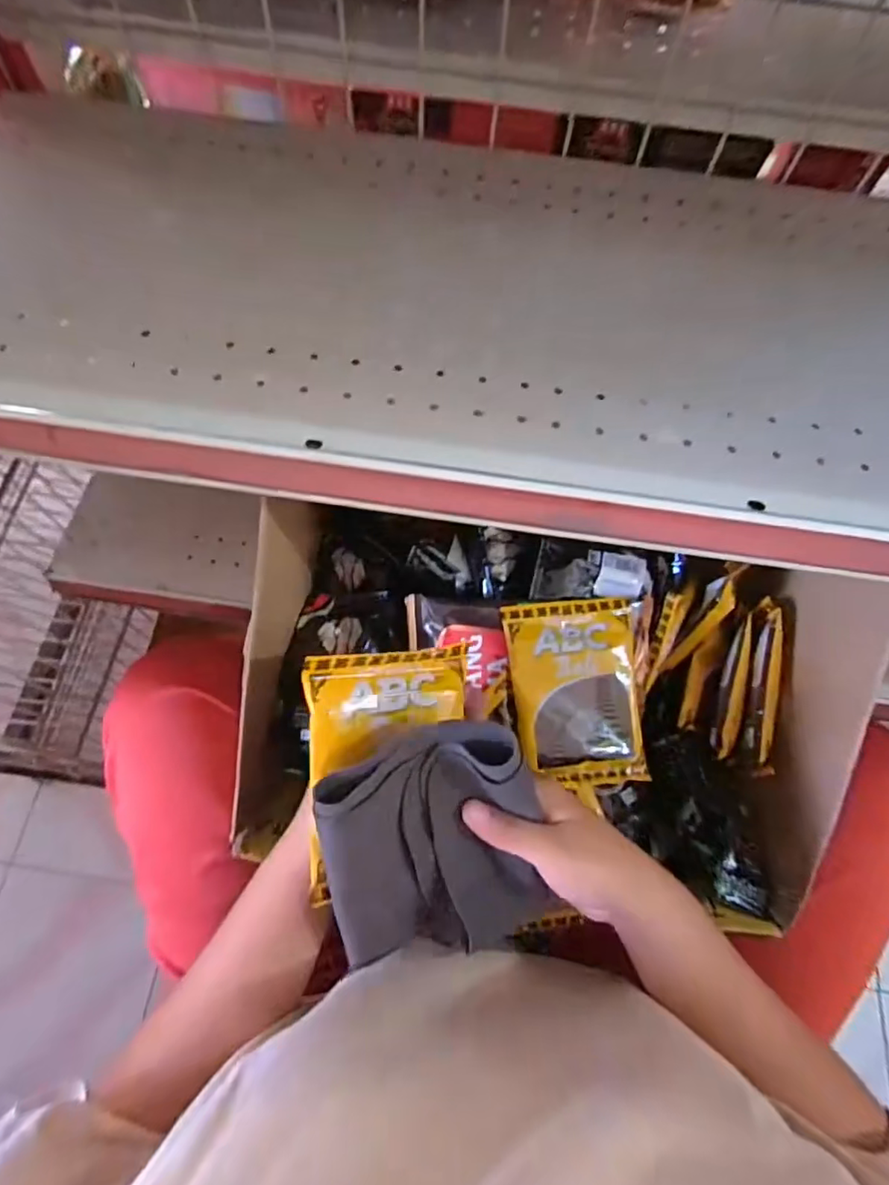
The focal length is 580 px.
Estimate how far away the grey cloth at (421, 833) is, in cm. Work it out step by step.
Endpoints: (430, 724), (469, 952)
Real size ≈ 12.3 cm
Size in pixels = √((469 - 430)² + (952 - 724)²) = 231 px
Distance from the camera = focal length × real size / size in pixels = 580 × 12.3 / 231 = 30.9 cm
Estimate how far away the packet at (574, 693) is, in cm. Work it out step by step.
Endpoints: (578, 599), (596, 786)
Real size ≈ 13.6 cm
Size in pixels = √((596 - 578)² + (786 - 599)²) = 188 px
Distance from the camera = focal length × real size / size in pixels = 580 × 13.6 / 188 = 42.0 cm
